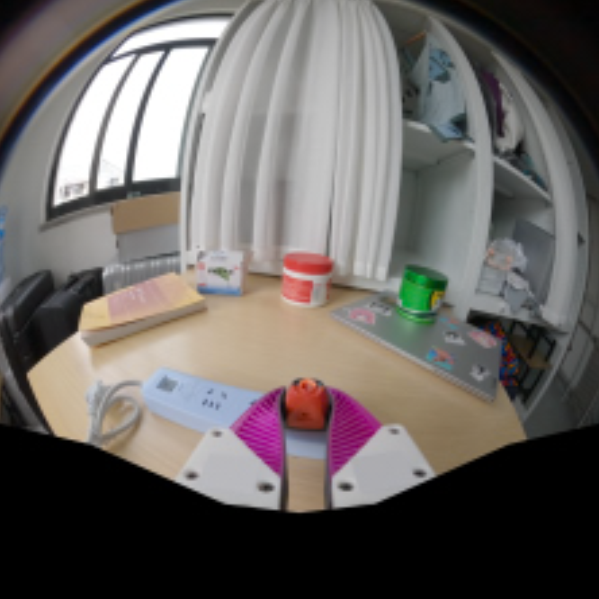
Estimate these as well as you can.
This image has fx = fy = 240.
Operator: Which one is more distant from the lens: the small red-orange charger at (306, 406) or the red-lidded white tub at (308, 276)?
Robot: the red-lidded white tub
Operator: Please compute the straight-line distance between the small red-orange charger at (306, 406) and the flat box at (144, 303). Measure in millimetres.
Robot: 371 mm
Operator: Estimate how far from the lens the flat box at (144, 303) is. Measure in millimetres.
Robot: 358 mm
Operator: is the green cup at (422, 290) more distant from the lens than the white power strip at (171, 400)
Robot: yes
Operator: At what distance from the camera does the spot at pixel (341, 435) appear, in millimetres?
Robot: 93 mm
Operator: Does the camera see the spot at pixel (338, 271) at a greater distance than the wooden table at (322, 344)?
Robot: yes
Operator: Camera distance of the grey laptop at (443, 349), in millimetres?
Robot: 314 mm
